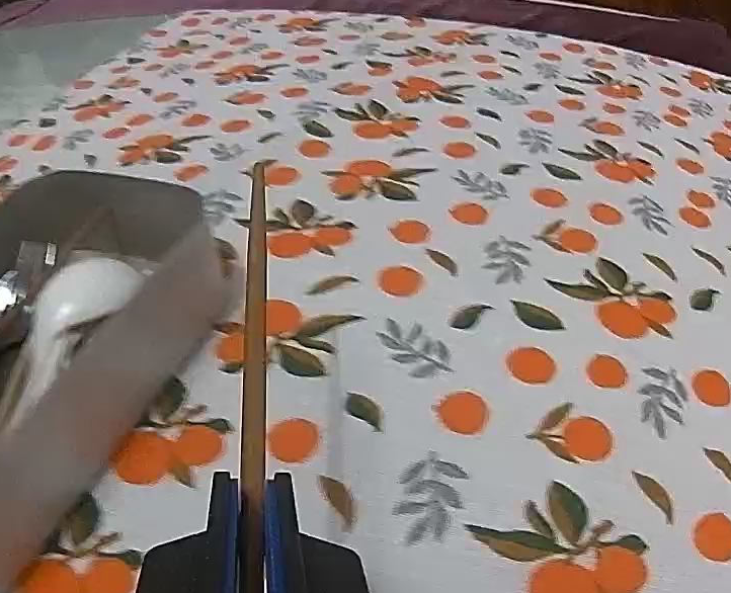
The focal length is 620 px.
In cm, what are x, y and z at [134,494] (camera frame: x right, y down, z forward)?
(-8.6, 7.5, 21.6)

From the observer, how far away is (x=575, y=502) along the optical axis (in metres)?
0.212

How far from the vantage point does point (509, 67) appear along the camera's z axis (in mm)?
512

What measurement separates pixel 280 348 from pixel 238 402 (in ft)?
0.112

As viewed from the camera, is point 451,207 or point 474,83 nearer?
point 451,207

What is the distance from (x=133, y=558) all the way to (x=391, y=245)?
0.199m

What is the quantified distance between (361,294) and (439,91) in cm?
24.3

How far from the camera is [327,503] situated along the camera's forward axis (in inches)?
8.46

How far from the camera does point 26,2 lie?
4.782 feet

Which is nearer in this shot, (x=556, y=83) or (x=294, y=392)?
(x=294, y=392)

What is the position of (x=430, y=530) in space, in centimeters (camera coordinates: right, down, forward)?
(2.5, 8.0, 20.6)

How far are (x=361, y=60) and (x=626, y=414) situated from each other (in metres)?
0.400

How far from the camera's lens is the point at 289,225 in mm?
342

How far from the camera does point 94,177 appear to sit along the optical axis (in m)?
0.291

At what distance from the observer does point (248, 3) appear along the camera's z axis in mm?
1097

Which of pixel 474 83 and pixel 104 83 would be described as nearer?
pixel 474 83

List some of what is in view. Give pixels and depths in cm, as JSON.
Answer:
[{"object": "tray", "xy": [53, 469], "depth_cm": 19.4}, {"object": "orange-print cloth", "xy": [660, 367], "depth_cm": 26.0}]

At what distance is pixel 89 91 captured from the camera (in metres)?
0.521
